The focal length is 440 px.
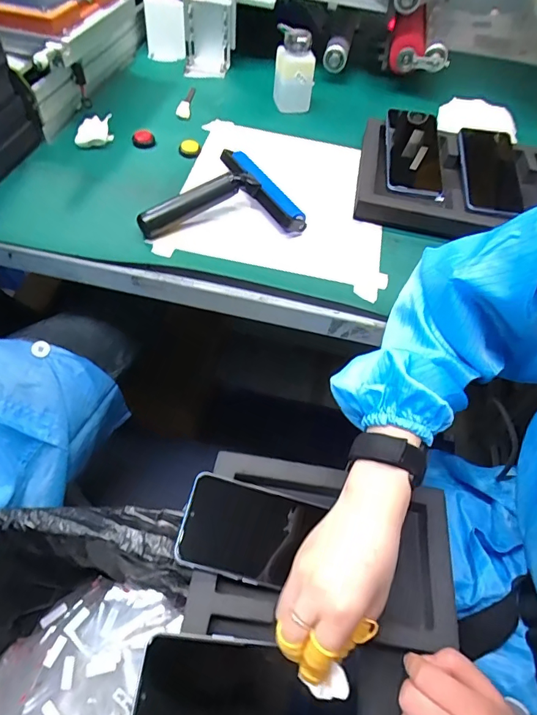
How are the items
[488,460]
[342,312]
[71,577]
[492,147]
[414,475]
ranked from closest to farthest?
[414,475] → [342,312] → [71,577] → [492,147] → [488,460]

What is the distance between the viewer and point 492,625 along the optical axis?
391 millimetres

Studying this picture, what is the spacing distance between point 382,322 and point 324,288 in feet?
0.240

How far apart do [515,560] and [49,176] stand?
0.688 meters

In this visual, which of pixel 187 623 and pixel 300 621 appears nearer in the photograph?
pixel 300 621

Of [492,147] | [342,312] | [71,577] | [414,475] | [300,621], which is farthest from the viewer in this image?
[492,147]

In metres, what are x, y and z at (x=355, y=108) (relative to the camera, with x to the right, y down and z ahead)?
(0.156, -0.449, 0.790)

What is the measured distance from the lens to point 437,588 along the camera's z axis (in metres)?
0.374

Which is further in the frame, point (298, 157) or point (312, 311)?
point (298, 157)

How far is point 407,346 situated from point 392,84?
71.9 centimetres

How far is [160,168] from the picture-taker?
2.003 feet

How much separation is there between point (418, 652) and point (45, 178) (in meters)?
0.654

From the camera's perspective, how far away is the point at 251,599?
360 mm

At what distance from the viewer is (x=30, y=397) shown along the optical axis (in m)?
0.519

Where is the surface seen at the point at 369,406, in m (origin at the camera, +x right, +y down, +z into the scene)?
(0.083, 0.040, 0.358)

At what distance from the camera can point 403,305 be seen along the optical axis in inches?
15.40

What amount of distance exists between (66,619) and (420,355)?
50.7cm

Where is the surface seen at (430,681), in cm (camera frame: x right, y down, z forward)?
(11.2, 22.5, 30.3)

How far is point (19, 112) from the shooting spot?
583 millimetres

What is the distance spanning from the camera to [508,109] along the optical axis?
872 mm

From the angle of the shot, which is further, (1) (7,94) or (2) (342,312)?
(1) (7,94)

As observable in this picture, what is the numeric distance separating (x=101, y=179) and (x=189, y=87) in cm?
31.0

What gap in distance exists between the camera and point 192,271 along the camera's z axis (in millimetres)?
485
